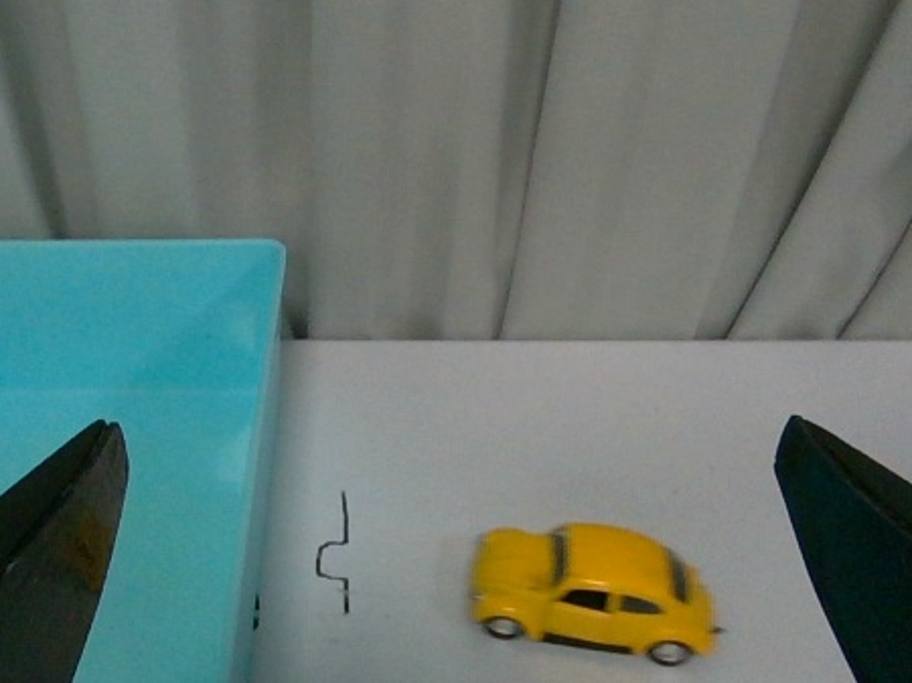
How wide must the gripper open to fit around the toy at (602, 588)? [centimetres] 5.2 cm.
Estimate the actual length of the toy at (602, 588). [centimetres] 10.3 cm.
